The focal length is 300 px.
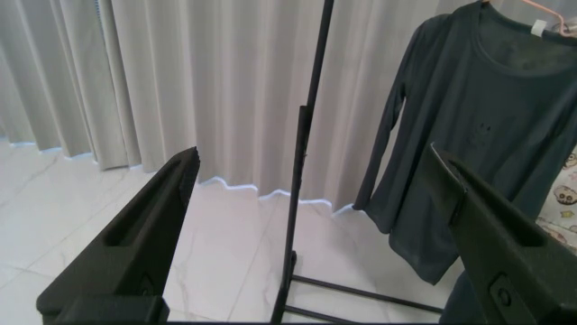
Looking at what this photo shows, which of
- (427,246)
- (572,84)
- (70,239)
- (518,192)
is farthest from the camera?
(70,239)

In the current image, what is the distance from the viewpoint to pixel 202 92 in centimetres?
144.3

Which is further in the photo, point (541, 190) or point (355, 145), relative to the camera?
point (355, 145)

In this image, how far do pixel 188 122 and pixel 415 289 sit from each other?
52.01 inches

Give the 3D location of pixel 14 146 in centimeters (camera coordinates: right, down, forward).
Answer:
(-168.0, -11.2, 178.0)

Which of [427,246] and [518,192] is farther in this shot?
[427,246]

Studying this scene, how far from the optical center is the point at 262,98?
1.414 m

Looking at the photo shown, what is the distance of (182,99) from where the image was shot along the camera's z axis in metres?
1.477

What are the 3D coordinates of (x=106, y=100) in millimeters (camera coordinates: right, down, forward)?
(-952, -340, 1532)

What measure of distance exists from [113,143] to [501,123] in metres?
1.768

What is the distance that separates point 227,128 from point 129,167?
0.677 meters

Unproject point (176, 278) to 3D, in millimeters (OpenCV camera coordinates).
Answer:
(-423, 437, 1115)

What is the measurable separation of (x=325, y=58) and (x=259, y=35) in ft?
1.038

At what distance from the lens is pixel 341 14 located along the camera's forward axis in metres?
1.211

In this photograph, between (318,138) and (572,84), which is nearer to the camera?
(572,84)

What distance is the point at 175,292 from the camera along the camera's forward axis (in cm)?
106.7

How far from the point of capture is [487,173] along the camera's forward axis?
0.641 m

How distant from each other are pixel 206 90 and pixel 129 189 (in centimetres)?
67.2

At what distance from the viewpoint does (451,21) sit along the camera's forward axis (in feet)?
2.201

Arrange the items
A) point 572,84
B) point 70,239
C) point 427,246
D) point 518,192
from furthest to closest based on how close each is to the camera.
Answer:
1. point 70,239
2. point 427,246
3. point 518,192
4. point 572,84

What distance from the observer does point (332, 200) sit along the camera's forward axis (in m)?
1.599

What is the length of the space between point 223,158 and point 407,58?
1126 mm

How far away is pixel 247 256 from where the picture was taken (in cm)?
125.5
